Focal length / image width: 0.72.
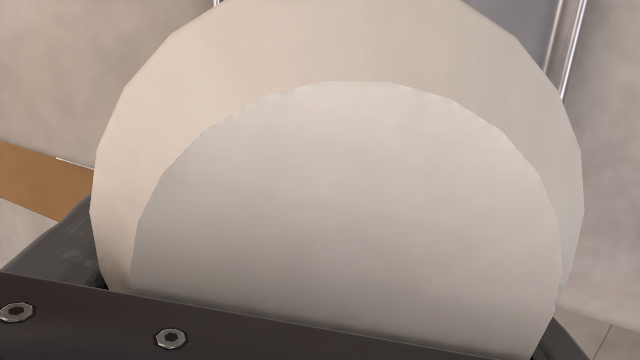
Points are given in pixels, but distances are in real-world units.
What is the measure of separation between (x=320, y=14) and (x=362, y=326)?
51 mm

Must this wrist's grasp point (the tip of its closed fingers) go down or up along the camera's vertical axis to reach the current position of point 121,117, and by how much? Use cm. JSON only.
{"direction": "up", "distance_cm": 1.9}

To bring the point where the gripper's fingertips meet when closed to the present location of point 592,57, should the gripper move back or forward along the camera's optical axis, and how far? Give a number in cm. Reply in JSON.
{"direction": "forward", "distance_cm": 15.7}

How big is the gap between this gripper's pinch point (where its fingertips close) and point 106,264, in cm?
10.4

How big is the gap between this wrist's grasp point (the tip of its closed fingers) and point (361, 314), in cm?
11.0

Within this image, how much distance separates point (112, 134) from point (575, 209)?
8.4 centimetres

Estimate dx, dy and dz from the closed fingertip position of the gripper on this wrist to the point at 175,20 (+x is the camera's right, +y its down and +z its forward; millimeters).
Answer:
(-116, -142, 205)

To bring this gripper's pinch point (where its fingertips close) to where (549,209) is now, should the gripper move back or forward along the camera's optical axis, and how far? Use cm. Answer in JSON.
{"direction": "back", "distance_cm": 11.4}

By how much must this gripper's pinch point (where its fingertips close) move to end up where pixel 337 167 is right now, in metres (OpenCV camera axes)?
(0.007, -0.010, -0.117)

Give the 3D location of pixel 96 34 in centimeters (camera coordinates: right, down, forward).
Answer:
(-19.5, -12.7, 40.6)

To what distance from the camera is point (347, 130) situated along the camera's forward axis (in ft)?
0.218

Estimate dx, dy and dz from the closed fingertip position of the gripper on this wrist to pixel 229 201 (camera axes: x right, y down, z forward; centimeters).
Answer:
(-0.9, -0.5, -11.6)

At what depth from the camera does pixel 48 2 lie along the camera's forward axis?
406 millimetres

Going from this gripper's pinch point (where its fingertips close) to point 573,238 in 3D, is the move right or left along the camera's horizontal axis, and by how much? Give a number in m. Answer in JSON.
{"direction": "right", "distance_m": 0.050}

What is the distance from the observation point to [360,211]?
0.071 metres

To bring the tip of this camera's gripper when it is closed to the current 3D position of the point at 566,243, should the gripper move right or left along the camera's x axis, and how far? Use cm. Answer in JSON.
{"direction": "right", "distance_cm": 4.6}

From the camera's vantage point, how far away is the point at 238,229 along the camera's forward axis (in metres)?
0.071

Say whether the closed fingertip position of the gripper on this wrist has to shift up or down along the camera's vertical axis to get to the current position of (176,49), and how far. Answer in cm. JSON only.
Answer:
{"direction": "up", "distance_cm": 3.0}

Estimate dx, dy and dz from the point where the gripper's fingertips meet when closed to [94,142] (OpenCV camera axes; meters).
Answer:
(-0.207, -0.043, 0.253)

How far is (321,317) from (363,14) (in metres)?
0.049
